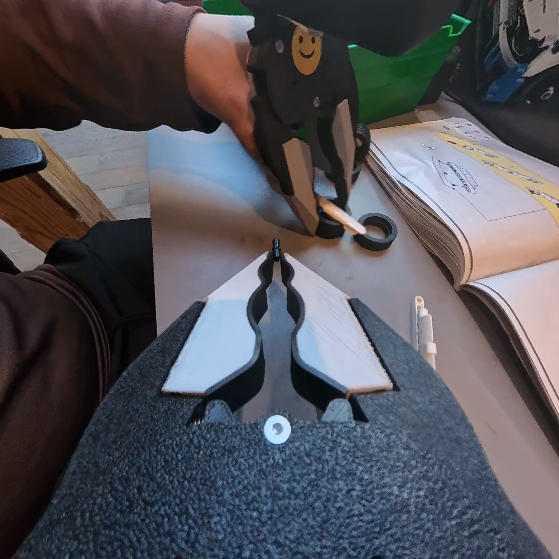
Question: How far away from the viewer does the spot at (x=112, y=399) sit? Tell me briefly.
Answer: 61 mm or so.

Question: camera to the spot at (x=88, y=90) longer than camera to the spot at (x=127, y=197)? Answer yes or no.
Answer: no

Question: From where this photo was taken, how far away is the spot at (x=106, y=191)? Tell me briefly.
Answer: 1253 mm.

